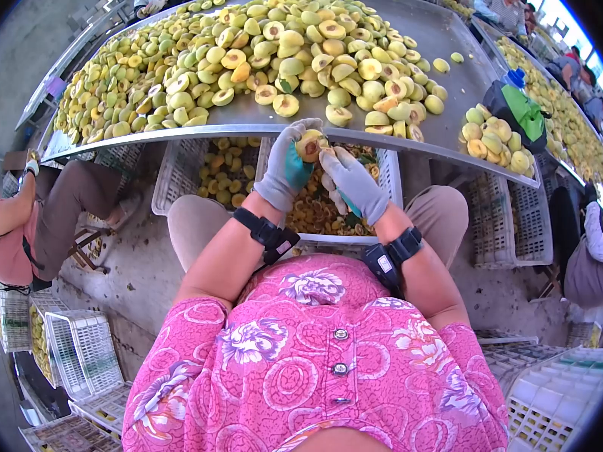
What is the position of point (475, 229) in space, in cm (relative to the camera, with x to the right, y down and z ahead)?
(84.2, 1.0, 88.7)

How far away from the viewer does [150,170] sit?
1010 mm

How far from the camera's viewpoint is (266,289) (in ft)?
1.065

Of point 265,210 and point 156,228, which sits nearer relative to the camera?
point 265,210

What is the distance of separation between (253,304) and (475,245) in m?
1.060

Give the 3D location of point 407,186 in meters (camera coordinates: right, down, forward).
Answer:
(0.455, -0.169, 0.907)

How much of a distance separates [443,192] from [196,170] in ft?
2.989

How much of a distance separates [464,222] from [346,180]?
292 mm

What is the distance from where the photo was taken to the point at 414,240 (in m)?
0.311

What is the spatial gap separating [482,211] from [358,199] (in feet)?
2.895

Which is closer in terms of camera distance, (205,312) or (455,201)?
(205,312)

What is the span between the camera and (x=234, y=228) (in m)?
0.338

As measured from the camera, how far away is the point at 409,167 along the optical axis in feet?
3.045

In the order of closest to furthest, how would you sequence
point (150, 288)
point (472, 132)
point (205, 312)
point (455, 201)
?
point (205, 312), point (455, 201), point (472, 132), point (150, 288)

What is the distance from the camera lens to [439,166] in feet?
2.484

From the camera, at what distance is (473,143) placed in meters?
0.462

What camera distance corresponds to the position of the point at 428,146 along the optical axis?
0.441 metres

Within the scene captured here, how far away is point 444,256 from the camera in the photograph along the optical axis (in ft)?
1.279

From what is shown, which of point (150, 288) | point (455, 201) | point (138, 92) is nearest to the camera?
point (455, 201)

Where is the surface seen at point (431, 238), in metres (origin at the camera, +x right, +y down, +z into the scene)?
(0.251, 0.023, 0.398)

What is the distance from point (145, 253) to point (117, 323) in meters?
0.443

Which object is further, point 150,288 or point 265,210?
point 150,288

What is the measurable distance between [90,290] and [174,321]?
4.132 ft
